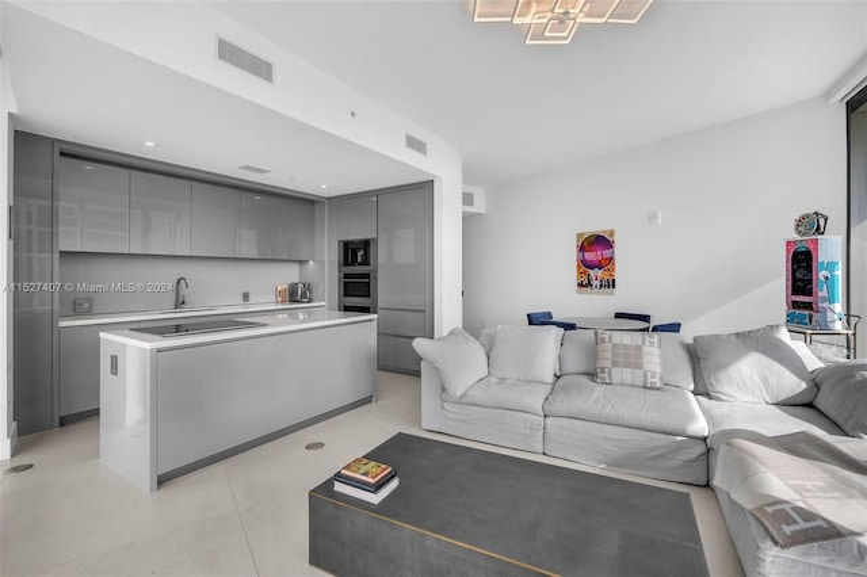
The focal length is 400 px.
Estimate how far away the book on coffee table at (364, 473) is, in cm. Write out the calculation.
Edge pixels: (335, 476), (393, 471)
Physical size ≈ 25.1 cm
Apparent size = √((393 - 335)² + (476 - 471)²) = 58 px
Distance from the camera = focal length · physical size / apparent size = 400 · 25.1 / 58 = 173.1 cm
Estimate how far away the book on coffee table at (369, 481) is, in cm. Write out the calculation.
Edge pixels: (333, 479), (398, 479)
Physical size ≈ 27.3 cm
Apparent size = 398 - 333 = 65 px
Distance from the camera = focal length · physical size / apparent size = 400 · 27.3 / 65 = 168.0 cm
